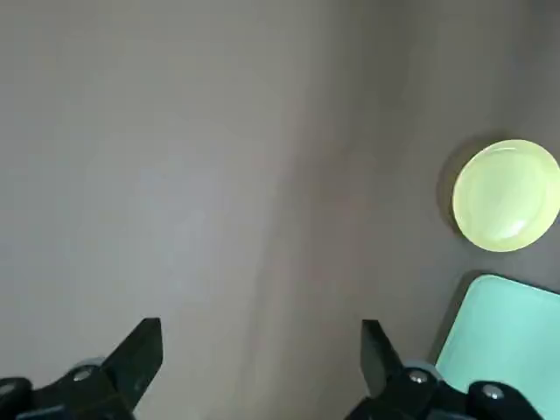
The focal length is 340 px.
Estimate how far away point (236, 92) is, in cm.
52.3
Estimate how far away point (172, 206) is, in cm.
54.9
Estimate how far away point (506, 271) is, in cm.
59.3
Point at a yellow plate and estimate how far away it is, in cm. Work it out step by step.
Location: (506, 192)
Edge pixels: (506, 140), (506, 251)
Apparent span = 251 - 140 = 111 px
True span ≈ 18.6 cm
Depth = focal length · true span / apparent span = 340 · 18.6 / 111 = 57.0 cm
